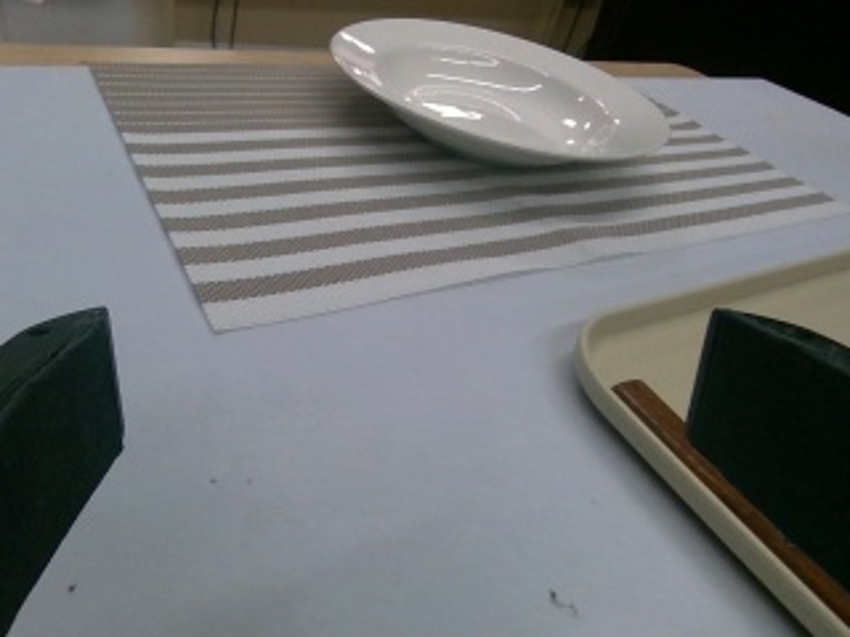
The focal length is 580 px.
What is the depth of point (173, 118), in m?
0.316
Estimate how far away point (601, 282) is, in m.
0.267
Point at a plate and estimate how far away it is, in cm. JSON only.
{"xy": [503, 91], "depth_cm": 41.4}
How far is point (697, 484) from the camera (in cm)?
16.8
